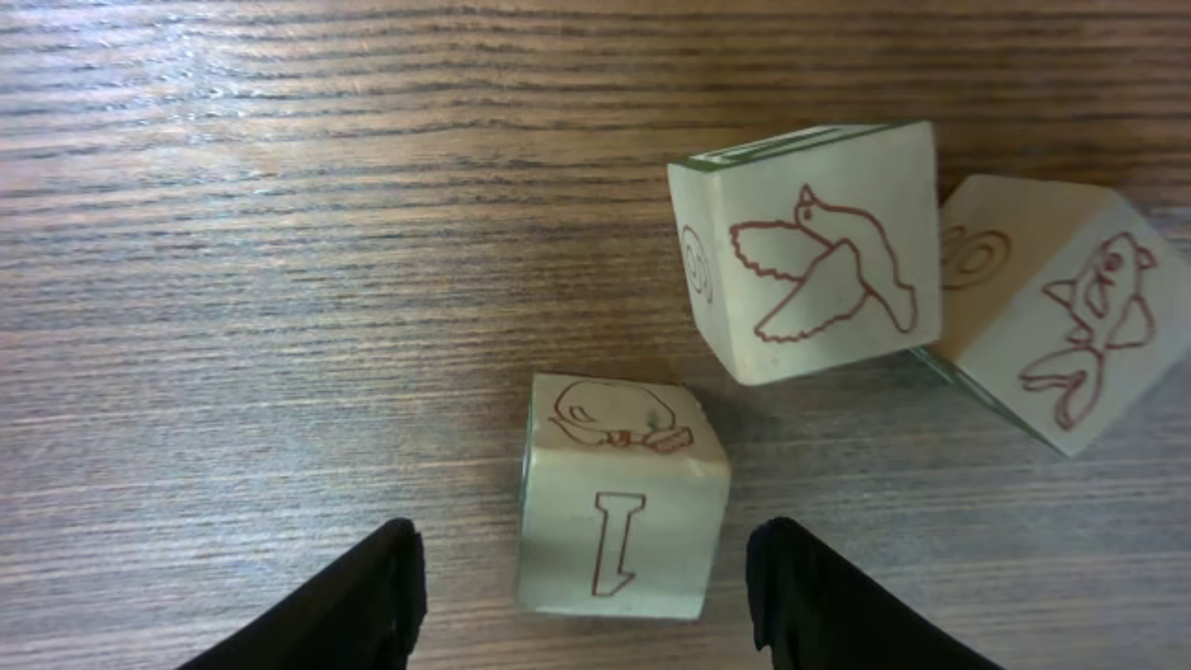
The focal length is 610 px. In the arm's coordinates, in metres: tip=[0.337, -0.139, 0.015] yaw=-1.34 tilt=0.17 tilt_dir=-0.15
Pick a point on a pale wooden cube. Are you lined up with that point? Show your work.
Pale wooden cube: pixel (626, 462)
Going straight down, the gripper lands at: (592, 550)
Gap right in the image: about 0.005 m
Gap up in the image: about 0.017 m
Image right, in the arm's axes = (cos(yaw), sin(yaw)) = (cos(-1.34), sin(-1.34)) = (0.229, -0.973)
Image up, in the arm's axes = (-sin(yaw), cos(yaw)) = (0.973, 0.229)
Move = gap right * image right + gap up * image up = 0.005 * (0.229, -0.973) + 0.017 * (0.973, 0.229) = (0.018, -0.001) m
Target = tip + move = (0.337, -0.139) + (0.018, -0.001) = (0.355, -0.140) m
Distance to move = sqrt(0.018^2 + (-0.001)^2) = 0.018 m
Lined up (within 0.02 m)? 0.018 < 0.02, so yes
